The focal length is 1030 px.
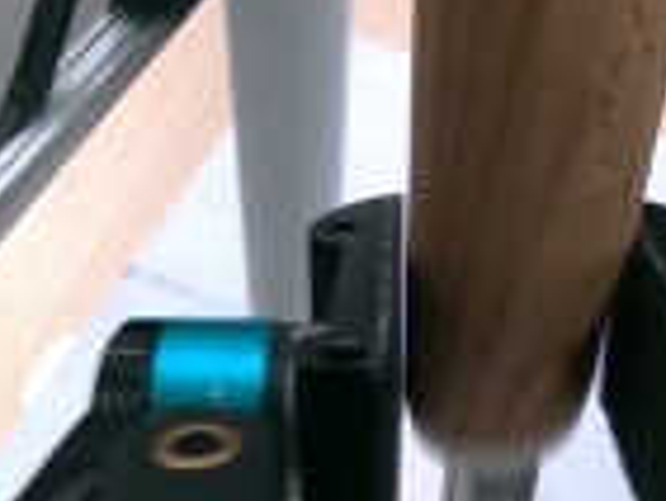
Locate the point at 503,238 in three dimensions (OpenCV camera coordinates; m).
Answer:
(0.015, -0.001, 0.090)

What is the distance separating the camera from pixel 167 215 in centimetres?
50.7

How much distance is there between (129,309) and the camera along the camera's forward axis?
0.47 meters

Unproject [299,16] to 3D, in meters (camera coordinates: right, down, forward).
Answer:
(-0.004, -0.034, 0.149)

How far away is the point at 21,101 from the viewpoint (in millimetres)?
1367

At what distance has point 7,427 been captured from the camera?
0.45 metres

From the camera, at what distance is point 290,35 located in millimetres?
152

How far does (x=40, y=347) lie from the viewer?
0.48m

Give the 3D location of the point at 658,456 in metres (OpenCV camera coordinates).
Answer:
(0.028, 0.018, 0.086)

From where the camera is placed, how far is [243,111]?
16.7cm

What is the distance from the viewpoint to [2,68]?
4.733ft

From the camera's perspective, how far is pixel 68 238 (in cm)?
51.8
